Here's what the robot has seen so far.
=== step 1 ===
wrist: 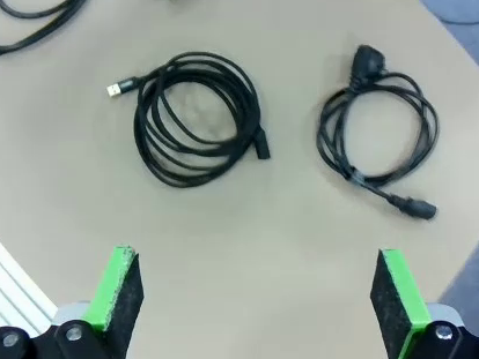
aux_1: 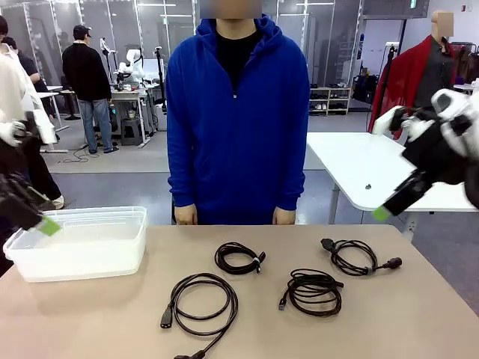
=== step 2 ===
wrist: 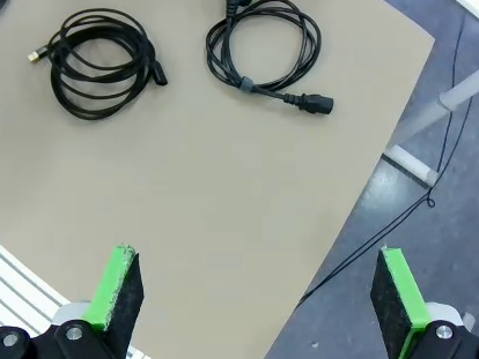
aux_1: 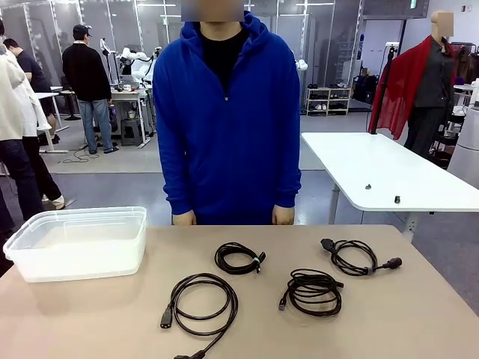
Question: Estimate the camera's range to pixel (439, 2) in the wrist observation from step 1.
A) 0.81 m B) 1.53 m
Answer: B) 1.53 m

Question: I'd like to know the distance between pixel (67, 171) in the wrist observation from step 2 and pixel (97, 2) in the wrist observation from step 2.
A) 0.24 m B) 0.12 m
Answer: A) 0.24 m

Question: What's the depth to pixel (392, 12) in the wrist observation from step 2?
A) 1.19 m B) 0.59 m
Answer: B) 0.59 m

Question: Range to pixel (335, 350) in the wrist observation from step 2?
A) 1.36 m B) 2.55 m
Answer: A) 1.36 m

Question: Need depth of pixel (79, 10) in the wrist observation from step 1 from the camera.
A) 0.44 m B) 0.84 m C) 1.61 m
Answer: A) 0.44 m

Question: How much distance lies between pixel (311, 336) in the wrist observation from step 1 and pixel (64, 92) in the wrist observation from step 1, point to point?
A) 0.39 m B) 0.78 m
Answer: A) 0.39 m

